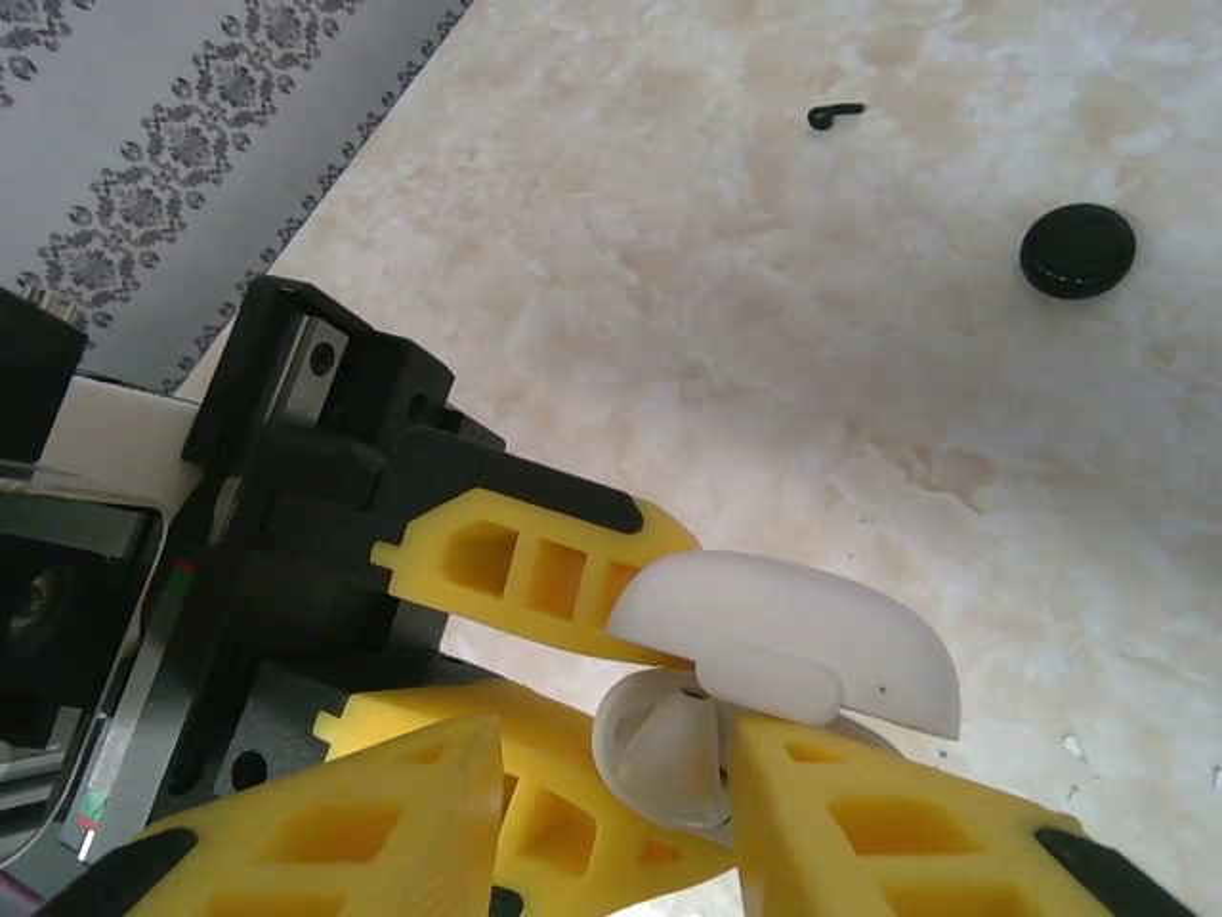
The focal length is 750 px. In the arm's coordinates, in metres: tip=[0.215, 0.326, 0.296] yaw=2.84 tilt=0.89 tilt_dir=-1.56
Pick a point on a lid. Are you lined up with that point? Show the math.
Lid: pixel (783, 619)
Spot straight below the gripper: (641, 751)
Error right in the picture ≈ 0.022 m
Error up in the picture ≈ 0.014 m
Picture right, in the arm's axes = (cos(yaw), sin(yaw)) = (cos(2.84), sin(2.84)) = (-0.955, 0.297)
Picture up, in the arm's axes = (-sin(yaw), cos(yaw)) = (-0.297, -0.955)
Move = error right × picture right + error up × picture up = 0.022 × (-0.955, 0.297) + 0.014 × (-0.297, -0.955) = (-0.025, -0.007) m
Goal = tip + move = (0.215, 0.326) + (-0.025, -0.007) = (0.190, 0.319) m
Length of the move = √((-0.025)² + (-0.007)²) = 0.026 m
Lined up (within 0.02 m)? 0.026 ≥ 0.02, so no
